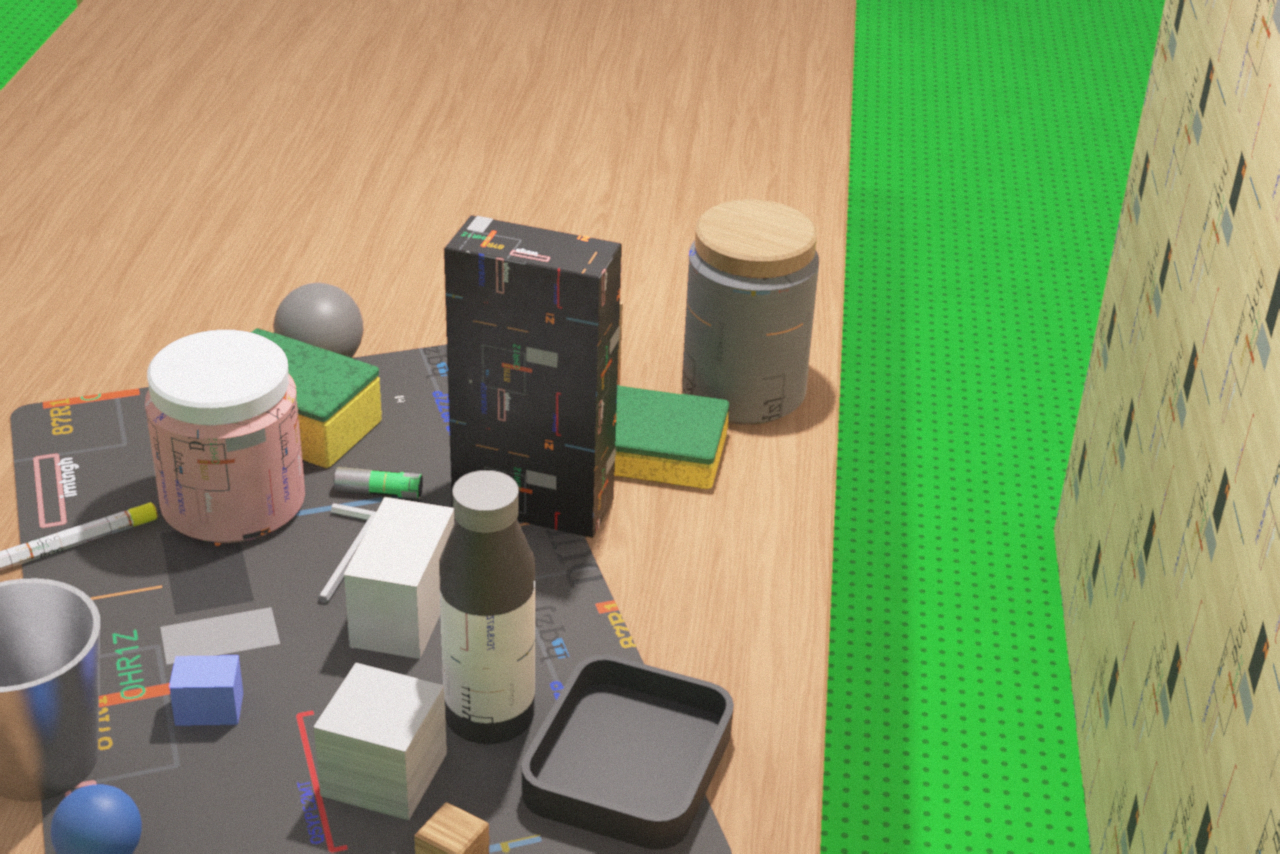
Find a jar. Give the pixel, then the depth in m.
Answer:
(750, 309), 1.096 m

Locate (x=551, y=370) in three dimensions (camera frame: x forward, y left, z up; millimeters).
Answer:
(995, 48, 30)

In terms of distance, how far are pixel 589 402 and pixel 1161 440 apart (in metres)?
0.785

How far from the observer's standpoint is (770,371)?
1.123 metres

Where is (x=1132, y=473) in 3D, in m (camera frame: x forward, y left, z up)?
(1.731, -0.462, -0.044)

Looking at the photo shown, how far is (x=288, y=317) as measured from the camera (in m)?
1.148

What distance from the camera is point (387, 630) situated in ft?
3.150

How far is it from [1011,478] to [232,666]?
58.25 inches

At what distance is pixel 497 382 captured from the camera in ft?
3.315

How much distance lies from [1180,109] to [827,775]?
2.365 ft

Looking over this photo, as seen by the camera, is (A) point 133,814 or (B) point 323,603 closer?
(A) point 133,814

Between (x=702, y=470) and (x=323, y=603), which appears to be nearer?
(x=323, y=603)

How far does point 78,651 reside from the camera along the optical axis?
2.923 feet

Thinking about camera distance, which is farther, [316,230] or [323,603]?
[316,230]

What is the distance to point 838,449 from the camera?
7.486 ft

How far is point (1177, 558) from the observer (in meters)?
1.512

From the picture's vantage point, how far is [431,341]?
1.217 meters

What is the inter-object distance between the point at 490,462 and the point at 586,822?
247mm
